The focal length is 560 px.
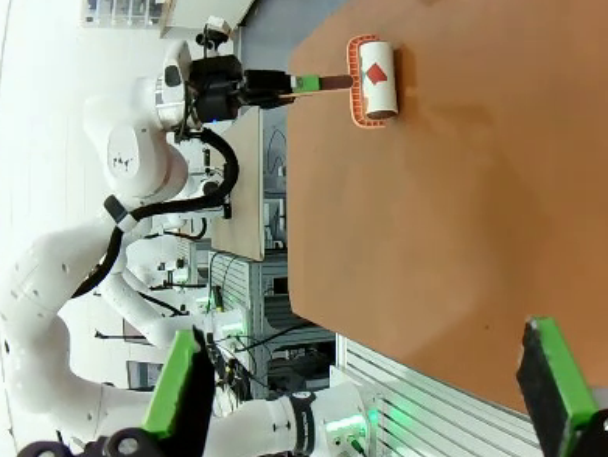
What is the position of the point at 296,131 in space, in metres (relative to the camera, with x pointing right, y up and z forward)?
(-0.021, 0.234, 1.349)

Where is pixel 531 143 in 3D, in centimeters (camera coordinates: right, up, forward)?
(23.3, 8.7, 54.3)

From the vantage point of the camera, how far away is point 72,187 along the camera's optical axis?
3500 millimetres

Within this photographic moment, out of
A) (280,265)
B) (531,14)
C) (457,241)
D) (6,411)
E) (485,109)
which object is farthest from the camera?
(6,411)

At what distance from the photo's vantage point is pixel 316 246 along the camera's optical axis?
3.957 feet

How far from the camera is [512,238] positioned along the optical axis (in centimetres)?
57.4

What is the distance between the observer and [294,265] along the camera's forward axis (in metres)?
1.363

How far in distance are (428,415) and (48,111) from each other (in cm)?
337.0

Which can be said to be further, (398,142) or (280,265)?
(280,265)

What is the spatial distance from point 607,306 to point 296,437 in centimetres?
73.5

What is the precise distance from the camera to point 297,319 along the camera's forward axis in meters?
2.063

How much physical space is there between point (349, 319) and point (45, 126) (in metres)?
3.123

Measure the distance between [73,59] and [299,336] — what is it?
2620mm

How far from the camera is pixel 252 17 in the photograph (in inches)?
188.27

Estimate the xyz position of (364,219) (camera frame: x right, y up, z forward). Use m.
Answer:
(0.104, 0.014, 0.963)

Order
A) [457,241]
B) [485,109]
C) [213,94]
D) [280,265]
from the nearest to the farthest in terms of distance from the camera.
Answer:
1. [485,109]
2. [457,241]
3. [213,94]
4. [280,265]

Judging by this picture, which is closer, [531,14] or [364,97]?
[531,14]

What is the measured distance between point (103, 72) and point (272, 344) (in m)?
2.492

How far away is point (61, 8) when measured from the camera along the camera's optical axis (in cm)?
346.1

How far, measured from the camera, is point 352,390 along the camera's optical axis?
1072 millimetres

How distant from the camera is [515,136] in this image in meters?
0.568

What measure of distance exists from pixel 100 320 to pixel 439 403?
3.109m

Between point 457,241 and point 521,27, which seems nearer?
point 521,27
